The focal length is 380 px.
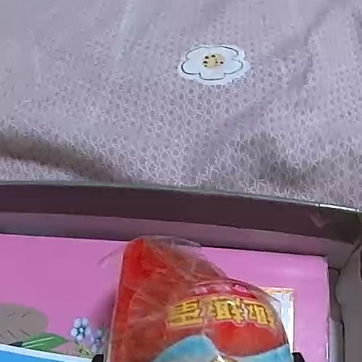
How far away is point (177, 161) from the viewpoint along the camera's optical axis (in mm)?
163

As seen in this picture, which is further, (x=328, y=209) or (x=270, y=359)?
(x=328, y=209)

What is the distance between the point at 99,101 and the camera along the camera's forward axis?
18.6 centimetres

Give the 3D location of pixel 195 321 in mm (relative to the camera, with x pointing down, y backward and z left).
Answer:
(31, -81, -3)

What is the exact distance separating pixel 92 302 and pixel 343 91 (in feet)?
0.517

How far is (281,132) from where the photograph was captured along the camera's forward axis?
0.168 m

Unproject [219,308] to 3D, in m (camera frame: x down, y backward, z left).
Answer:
(0.029, -0.084, -0.009)

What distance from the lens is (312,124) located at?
0.560 ft

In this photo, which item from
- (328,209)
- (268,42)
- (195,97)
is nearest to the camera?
(328,209)

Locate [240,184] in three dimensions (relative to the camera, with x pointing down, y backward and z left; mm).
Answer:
(1, -156, -24)

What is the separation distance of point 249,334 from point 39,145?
0.132 m

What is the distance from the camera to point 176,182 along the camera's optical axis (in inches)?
6.24

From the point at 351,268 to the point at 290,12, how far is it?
0.596 feet

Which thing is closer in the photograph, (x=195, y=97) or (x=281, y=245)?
(x=281, y=245)

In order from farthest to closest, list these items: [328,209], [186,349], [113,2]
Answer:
[113,2]
[328,209]
[186,349]

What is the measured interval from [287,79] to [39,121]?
0.412 feet

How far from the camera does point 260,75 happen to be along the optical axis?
19.2 cm

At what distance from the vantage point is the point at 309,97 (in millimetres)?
182

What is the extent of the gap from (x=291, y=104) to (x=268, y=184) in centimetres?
4.9

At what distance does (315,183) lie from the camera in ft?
0.502

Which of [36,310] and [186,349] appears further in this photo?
[36,310]

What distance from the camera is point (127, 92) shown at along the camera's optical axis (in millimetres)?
189
